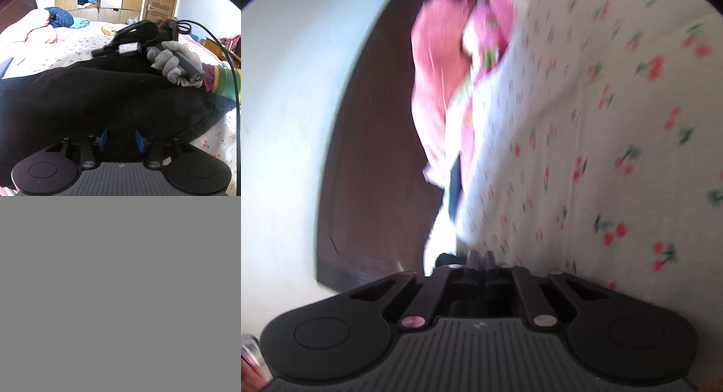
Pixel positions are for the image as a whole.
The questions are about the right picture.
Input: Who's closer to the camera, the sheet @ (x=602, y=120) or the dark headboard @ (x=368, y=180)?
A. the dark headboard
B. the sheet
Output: B
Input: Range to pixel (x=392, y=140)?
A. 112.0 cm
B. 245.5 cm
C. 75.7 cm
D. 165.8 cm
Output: C
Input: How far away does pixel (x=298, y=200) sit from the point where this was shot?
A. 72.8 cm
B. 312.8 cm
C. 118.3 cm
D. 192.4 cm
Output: A
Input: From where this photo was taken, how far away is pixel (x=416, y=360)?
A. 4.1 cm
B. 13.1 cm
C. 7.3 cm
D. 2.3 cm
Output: A
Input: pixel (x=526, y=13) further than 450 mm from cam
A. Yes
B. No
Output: B
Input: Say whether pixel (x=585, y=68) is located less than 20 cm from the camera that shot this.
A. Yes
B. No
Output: A
